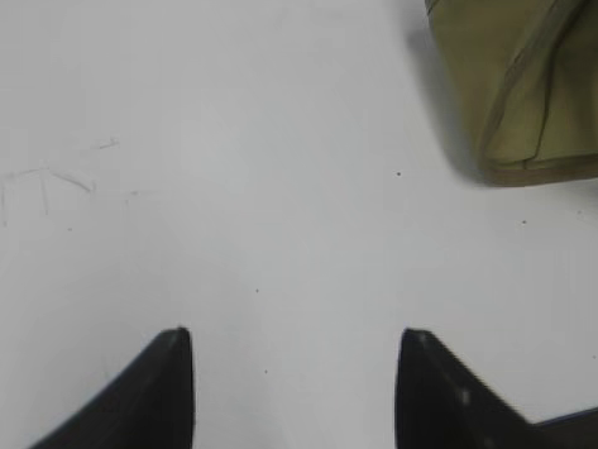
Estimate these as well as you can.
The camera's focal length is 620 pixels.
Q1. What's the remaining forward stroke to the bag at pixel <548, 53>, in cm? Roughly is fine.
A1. 22 centimeters.

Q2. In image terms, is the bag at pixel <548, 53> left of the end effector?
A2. No.

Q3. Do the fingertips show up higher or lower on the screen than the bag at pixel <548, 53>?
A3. Lower.

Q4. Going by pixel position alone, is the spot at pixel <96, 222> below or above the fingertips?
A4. Above.

